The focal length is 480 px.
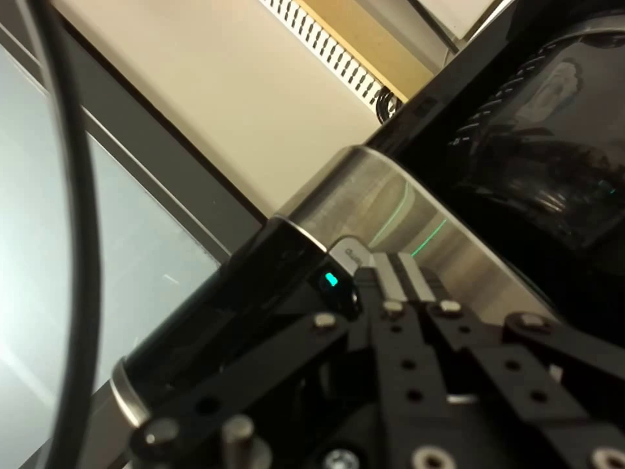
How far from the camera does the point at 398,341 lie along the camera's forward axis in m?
0.110

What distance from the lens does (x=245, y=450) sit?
8.5cm

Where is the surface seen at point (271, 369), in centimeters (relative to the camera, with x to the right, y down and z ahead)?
(-0.9, 2.9, 10.2)

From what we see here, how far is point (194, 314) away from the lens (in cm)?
18.3

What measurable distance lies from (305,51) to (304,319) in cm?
57.9

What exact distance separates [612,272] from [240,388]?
15.5 centimetres

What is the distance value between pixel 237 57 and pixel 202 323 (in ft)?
1.678

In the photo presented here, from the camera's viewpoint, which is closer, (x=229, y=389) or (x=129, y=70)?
(x=229, y=389)

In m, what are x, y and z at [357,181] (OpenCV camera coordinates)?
(0.018, -0.021, 0.193)

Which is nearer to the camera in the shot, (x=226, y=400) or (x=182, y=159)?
(x=226, y=400)

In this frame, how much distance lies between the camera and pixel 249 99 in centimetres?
60.5

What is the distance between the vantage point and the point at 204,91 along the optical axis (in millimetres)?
596

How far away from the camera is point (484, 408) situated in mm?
95

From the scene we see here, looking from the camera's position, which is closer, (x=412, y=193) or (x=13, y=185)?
(x=412, y=193)

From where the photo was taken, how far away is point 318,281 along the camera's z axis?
178 millimetres

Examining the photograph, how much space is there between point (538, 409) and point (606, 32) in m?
0.238

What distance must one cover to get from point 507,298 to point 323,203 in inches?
3.10

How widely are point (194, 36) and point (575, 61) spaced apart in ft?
1.601

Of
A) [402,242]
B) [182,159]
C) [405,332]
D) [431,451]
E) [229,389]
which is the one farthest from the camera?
[182,159]

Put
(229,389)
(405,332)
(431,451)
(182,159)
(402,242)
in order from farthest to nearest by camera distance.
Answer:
1. (182,159)
2. (402,242)
3. (405,332)
4. (229,389)
5. (431,451)

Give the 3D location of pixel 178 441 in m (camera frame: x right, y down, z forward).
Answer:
(-0.023, 0.036, 0.082)

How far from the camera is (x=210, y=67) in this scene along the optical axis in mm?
604

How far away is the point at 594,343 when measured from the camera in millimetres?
114
